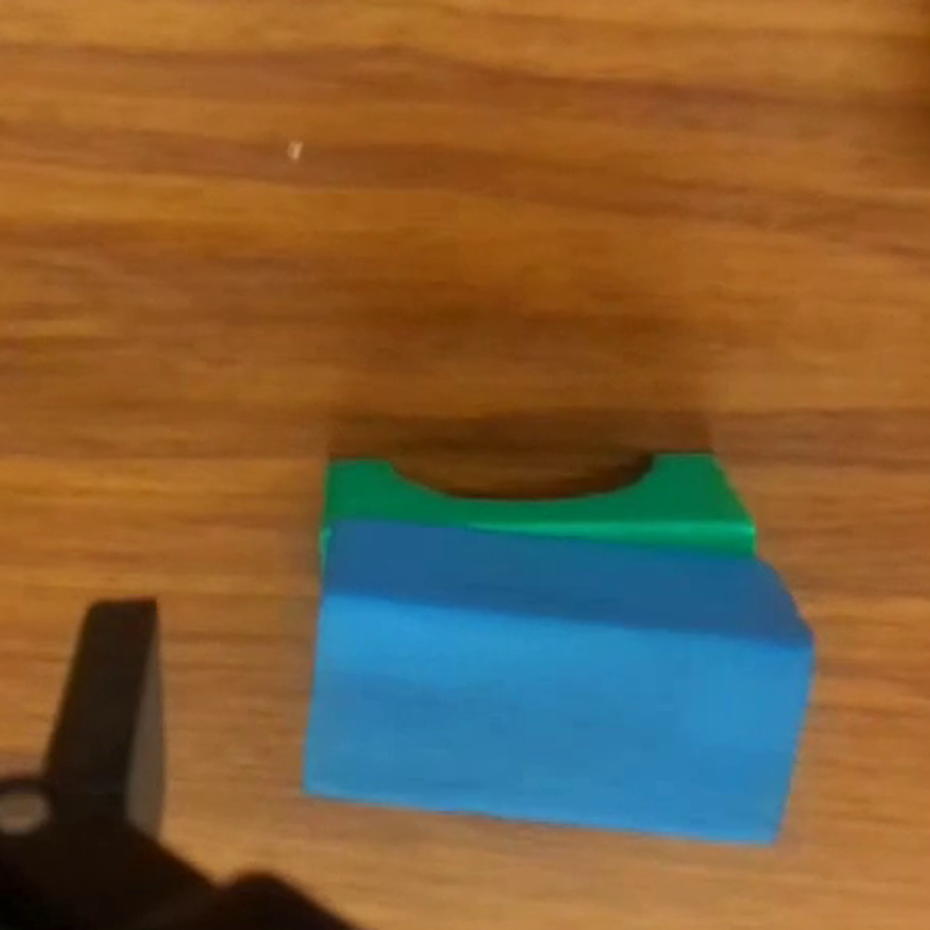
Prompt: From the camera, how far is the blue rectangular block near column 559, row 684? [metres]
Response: approx. 0.188 m

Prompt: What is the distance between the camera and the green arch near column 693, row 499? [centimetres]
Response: approx. 22.1 cm

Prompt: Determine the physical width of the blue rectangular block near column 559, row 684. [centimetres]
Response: approx. 3.8 cm

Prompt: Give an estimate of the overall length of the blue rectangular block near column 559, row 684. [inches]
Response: approx. 2.4 in

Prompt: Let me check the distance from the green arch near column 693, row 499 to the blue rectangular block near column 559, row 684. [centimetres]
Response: approx. 4.7 cm

